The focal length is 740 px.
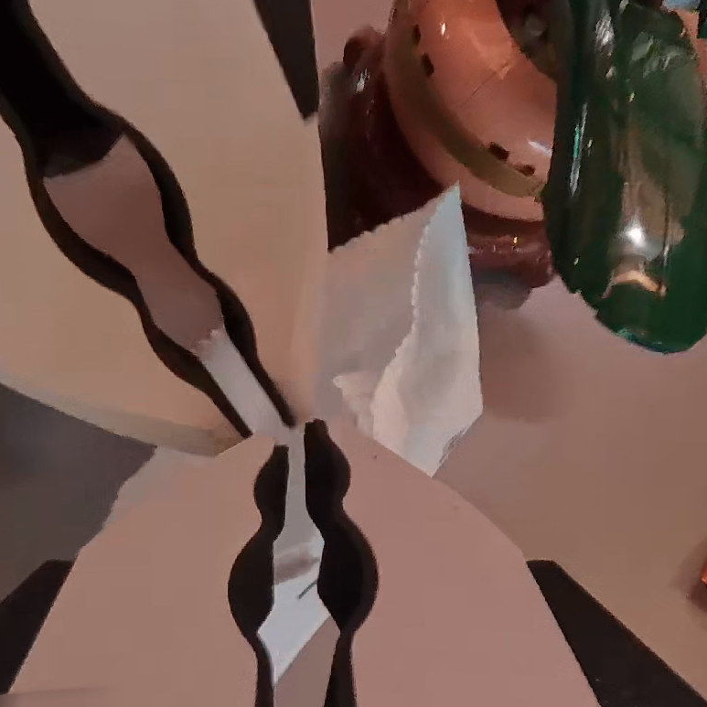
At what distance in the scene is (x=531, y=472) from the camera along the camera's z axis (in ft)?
0.771

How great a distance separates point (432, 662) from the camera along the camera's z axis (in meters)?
0.075

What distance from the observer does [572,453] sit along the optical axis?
0.796 feet

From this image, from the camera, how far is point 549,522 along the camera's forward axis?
23.1cm

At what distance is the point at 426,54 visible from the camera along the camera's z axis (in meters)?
0.185

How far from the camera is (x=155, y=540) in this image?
0.092 metres
